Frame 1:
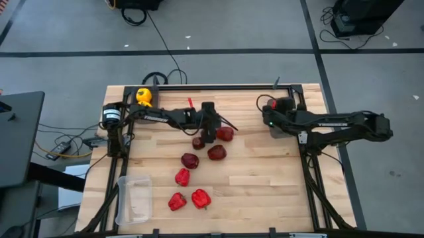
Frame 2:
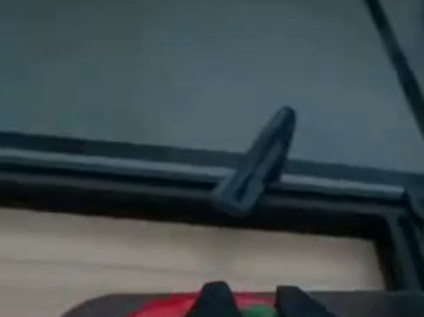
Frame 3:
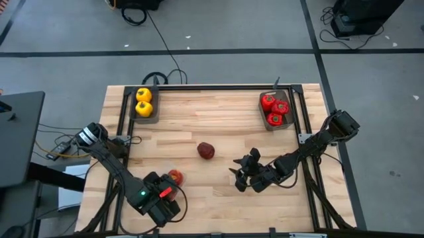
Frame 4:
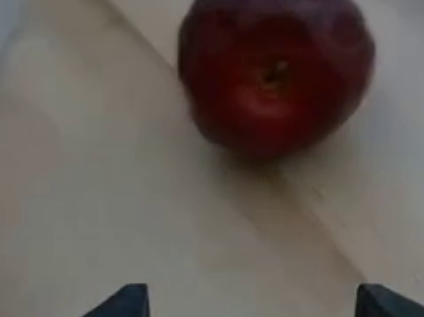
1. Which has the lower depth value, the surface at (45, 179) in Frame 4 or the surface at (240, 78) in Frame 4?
surface at (240, 78) in Frame 4
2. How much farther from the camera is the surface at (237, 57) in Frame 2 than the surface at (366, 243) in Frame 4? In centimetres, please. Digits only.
185.1
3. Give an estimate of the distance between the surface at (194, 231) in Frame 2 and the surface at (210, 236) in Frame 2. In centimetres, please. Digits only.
0.9
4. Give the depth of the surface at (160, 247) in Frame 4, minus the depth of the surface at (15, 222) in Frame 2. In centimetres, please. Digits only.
-7.7
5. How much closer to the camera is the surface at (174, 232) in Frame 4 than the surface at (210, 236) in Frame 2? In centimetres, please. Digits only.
8.4
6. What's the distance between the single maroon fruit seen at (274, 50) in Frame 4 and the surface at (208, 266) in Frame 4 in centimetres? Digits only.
8.0
